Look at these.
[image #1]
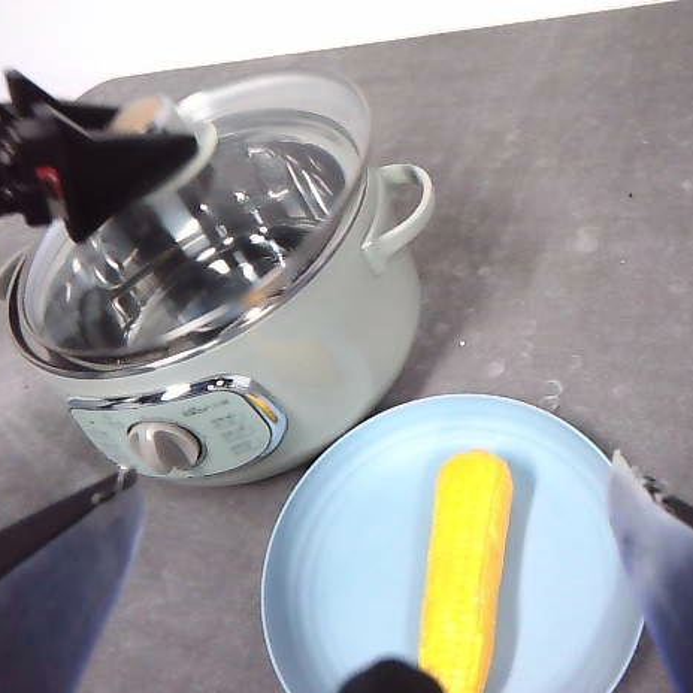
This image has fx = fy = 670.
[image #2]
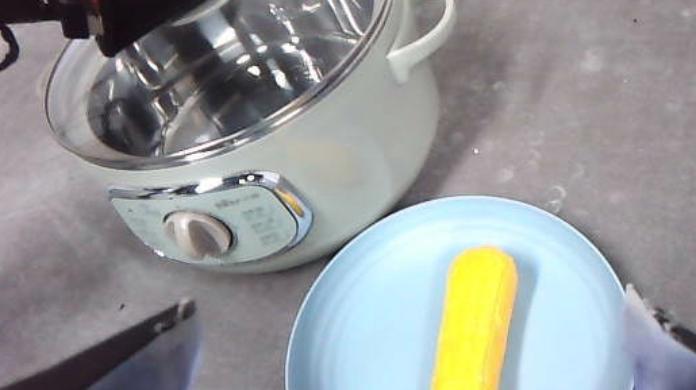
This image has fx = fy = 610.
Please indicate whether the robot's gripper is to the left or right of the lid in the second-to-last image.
right

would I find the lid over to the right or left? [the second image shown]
left

